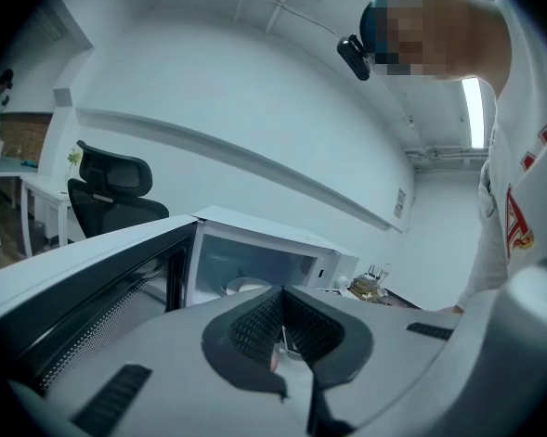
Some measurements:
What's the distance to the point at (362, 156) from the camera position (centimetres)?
159.5 centimetres

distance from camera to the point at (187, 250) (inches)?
8.9 inches

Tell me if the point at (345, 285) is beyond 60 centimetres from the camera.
nope

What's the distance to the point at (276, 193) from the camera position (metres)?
1.450 metres

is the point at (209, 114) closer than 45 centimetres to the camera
nope

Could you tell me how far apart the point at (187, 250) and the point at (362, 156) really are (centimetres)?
212.5 centimetres

